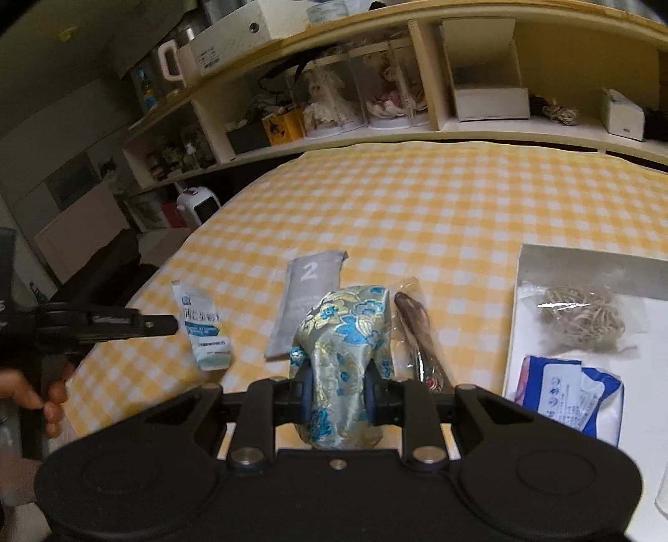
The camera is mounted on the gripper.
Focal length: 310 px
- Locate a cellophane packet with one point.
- (418, 329)
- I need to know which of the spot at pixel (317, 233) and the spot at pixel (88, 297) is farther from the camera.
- the spot at pixel (88, 297)
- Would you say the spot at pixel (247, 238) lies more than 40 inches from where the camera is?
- no
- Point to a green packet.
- not in frame
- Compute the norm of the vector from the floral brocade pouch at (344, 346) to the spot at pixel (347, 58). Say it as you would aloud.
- thirty-two inches
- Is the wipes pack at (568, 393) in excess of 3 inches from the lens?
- yes
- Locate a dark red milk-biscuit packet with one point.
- not visible
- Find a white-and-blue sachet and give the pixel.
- (203, 326)
